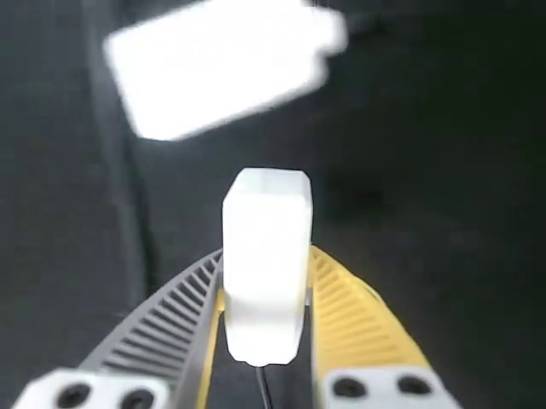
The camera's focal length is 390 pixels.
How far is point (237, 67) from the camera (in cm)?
10.5
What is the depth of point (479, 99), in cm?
11.8
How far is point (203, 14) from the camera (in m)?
0.102
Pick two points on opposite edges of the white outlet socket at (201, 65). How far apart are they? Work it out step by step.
Actual size ≈ 7.5 cm
Edges: (119, 94), (344, 17)
Apparent size = sqrt((344 - 119)^2 + (94 - 17)^2) = 238 px
